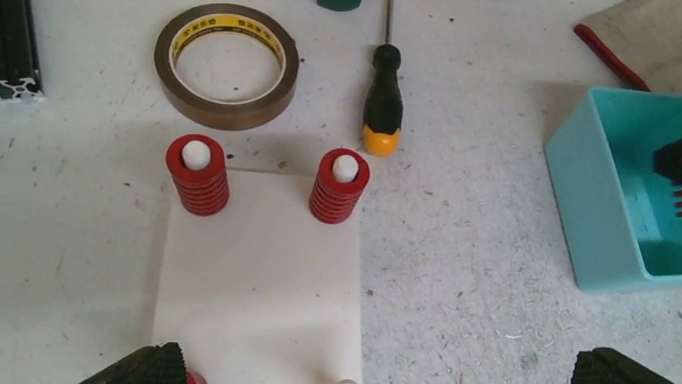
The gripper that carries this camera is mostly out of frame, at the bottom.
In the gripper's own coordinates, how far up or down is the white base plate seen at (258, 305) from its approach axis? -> down: 9.4cm
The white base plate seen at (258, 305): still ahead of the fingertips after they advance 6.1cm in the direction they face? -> yep
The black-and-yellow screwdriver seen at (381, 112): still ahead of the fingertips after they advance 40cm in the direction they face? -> nope
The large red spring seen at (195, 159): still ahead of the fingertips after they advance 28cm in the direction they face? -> nope
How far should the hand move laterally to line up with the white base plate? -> left: 7.5cm
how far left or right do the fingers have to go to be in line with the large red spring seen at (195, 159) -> left: 9.9cm
